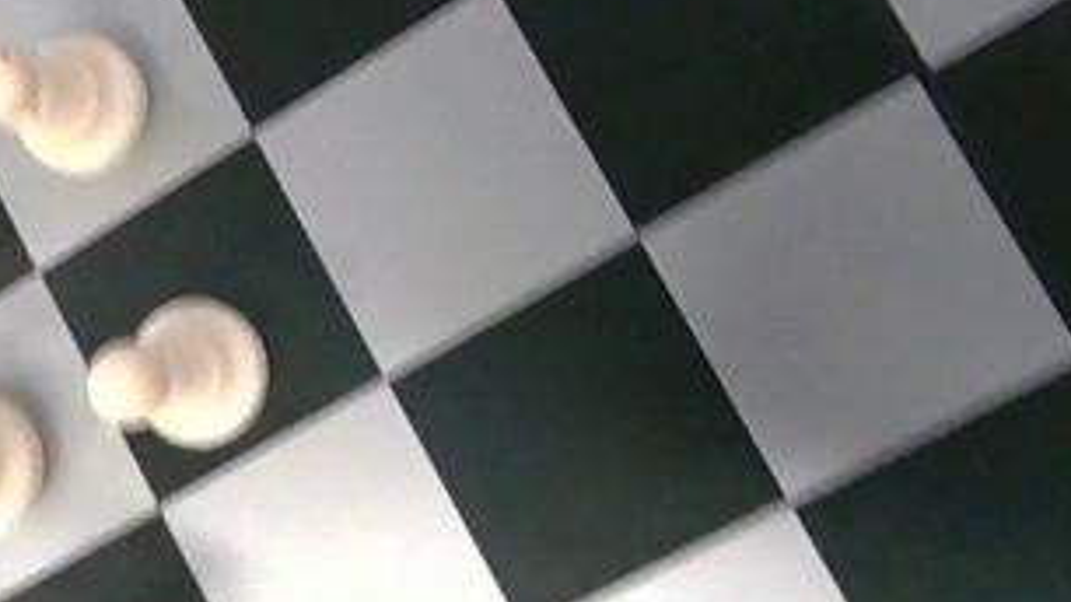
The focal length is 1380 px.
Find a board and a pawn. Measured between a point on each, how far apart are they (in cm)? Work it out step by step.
Board: at (820, 36), depth ≈ 13.8 cm
Pawn: at (183, 379), depth ≈ 14.3 cm
Gap across the image ≈ 7.4 cm
Depth gap = 14.3 − 13.8 = 0.5 cm
Total distance = √(gap across the image² + depth gap²) = √(7.4² + 0.5²) = 7.4 cm
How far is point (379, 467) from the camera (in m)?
0.152
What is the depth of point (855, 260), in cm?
13.8
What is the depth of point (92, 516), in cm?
16.2
